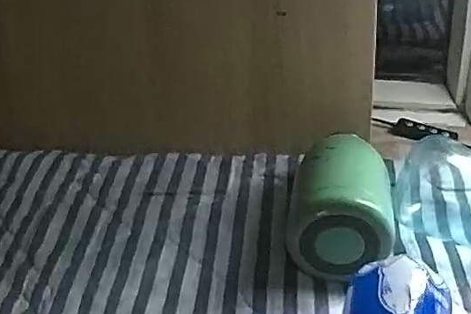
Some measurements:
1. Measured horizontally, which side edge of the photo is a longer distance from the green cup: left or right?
left
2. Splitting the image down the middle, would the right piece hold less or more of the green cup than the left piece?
more
